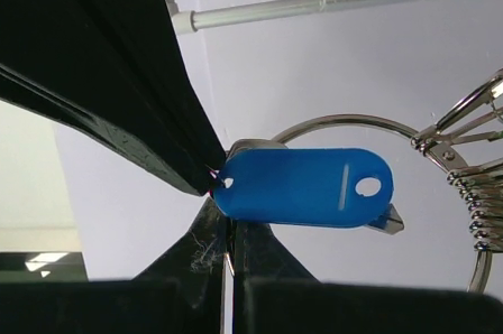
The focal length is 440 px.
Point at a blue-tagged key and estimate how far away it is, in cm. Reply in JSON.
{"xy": [305, 186], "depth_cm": 11.1}
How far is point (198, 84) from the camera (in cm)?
76.6
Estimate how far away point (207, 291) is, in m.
0.069
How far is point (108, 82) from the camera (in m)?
0.098
